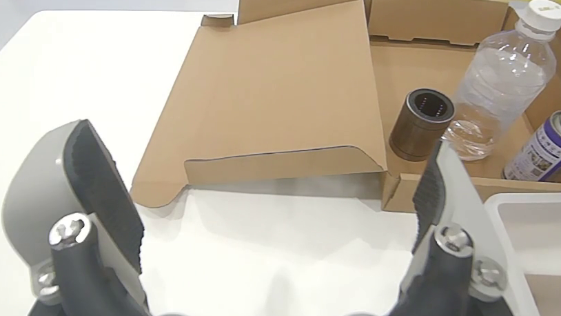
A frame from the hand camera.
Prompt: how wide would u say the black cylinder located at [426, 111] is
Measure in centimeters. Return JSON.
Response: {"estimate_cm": 4.7}

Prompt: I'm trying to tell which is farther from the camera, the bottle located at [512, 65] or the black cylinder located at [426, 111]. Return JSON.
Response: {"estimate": "black cylinder"}

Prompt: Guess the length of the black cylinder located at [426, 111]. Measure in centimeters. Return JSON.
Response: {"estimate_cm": 8.3}

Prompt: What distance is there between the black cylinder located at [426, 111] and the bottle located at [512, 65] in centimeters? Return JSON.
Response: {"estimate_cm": 9.3}

